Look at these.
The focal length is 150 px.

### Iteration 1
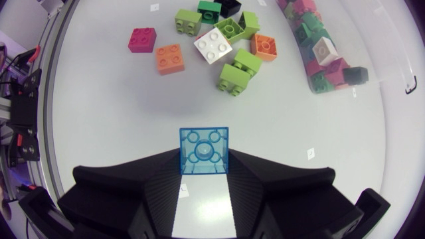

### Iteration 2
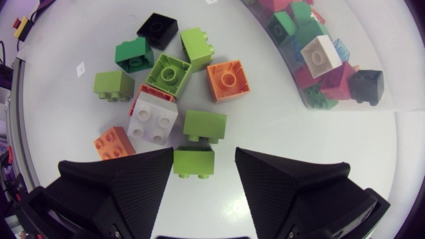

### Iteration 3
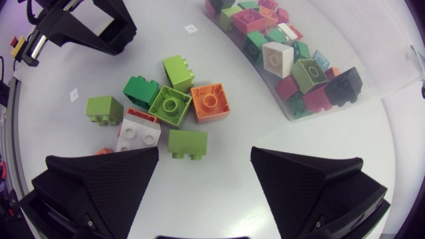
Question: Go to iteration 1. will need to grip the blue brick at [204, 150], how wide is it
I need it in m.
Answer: approx. 0.034 m

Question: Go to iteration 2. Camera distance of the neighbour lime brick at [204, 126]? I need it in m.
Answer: approx. 0.114 m

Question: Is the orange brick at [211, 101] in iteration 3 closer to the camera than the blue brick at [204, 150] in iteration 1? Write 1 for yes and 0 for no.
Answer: 0

